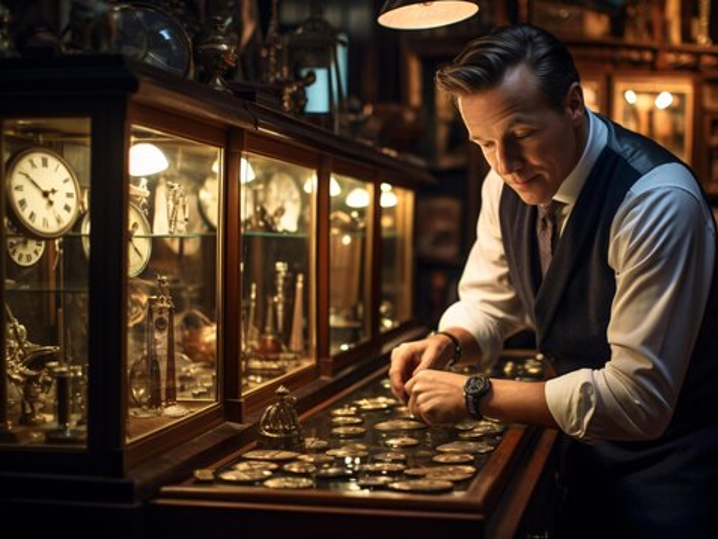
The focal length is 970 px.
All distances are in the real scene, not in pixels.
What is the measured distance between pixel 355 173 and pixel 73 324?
190cm

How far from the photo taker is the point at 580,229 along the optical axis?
2461 millimetres

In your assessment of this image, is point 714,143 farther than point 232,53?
Yes

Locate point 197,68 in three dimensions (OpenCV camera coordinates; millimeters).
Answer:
(-457, -571, 2775)

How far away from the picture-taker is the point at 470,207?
656 centimetres

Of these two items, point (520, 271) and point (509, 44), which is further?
point (520, 271)

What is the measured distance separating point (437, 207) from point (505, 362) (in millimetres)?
2830

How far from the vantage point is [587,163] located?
98.3 inches

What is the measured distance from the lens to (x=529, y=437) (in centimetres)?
285

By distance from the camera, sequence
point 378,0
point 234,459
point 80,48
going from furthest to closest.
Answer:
point 378,0, point 234,459, point 80,48

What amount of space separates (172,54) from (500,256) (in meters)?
1.18

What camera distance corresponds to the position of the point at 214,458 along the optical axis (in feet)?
8.07

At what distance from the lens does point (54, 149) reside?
223cm

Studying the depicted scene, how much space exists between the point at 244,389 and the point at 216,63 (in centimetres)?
94

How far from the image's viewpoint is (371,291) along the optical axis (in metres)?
4.36

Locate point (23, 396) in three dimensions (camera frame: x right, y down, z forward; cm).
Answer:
(-78, 30, 229)

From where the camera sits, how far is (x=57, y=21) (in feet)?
12.9

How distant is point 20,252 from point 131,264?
0.29 metres

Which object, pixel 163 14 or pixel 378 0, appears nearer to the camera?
pixel 163 14

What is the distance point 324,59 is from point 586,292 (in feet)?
7.41

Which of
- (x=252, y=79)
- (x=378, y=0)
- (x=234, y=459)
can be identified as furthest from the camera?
(x=378, y=0)

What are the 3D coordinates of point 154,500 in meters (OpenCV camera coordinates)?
(-0.44, 0.50, 2.10)

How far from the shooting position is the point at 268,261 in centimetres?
347
